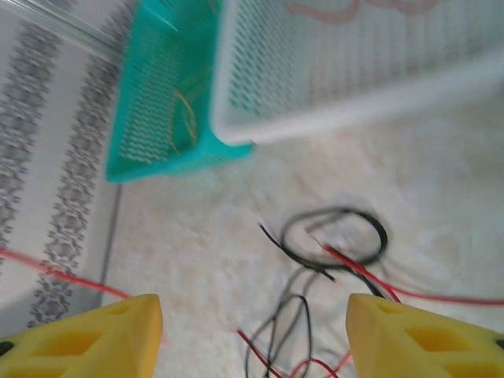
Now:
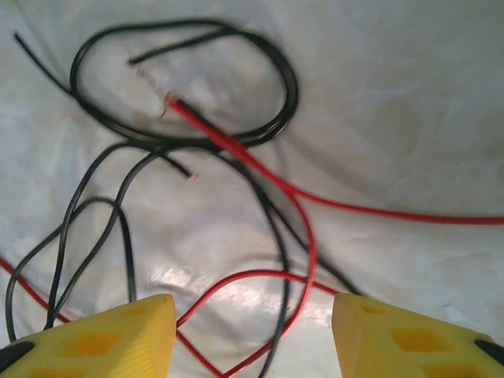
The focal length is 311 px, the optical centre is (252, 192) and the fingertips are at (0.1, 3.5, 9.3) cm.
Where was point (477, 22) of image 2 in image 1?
[477, 191]
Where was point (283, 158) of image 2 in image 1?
[385, 271]
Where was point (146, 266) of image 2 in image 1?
[318, 337]
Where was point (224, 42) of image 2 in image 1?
[348, 217]
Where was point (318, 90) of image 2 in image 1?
[399, 234]
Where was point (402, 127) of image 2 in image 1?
[449, 249]
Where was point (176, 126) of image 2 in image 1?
[329, 258]
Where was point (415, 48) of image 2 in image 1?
[445, 208]
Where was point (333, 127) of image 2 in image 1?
[410, 252]
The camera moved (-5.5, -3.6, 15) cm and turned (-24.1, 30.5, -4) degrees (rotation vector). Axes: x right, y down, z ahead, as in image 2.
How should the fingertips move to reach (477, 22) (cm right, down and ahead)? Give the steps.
Same point in image 1: (477, 191)
Lens distortion: small
Corrected for the turn = (477, 191) rotated by (24.1, -30.5, 4) degrees = (292, 72)
Disparity in x = 292 - 477 = -185 px
Pixels from centre = 292 - 252 = 40 px
Depth = (focal length * move right - pixels from centre * move ahead) / disparity = (311 * (-5.5) - 40 * 15) / (-185) = (-1710.5 - 600) / (-185) = -2310.5 / (-185) = 12.5 cm
Right of the camera ~ 9.2 cm
Down from the camera ~ -6.9 cm
From the fingertips = (right, down, depth) - fingertips = (9.2, -6.9, 12.5) - (0.1, 3.5, 9.3) = (9.1, -10.4, 3.2) cm
Between the fingers? no
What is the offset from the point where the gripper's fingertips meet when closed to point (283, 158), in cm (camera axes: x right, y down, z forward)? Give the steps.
Same point in image 1: (385, 271)
Lens distortion: small
Corrected for the turn = (385, 271) rotated by (24.1, -30.5, 4) degrees = (208, 137)
Disparity in x = 208 - 283 = -75 px
Pixels from centre = 208 - 252 = -44 px
Depth = (focal length * move right - pixels from centre * move ahead) / disparity = (311 * (-5.5) - (-44) * 15) / (-75) = (-1710.5 - (-660)) / (-75) = -1050.5 / (-75) = 14.0 cm
Right of the camera = (x - centre x) * depth / focal length = (283 - 252) * 14.0 / 311 = 1.4 cm
Down from the camera = (y - centre y) * depth / focal length = (158 - 192) * 14.0 / 311 = -1.5 cm
From the fingertips = (right, down, depth) - fingertips = (1.4, -1.5, 14.0) - (0.1, 3.5, 9.3) = (1.3, -5.0, 4.7) cm
Between the fingers? no
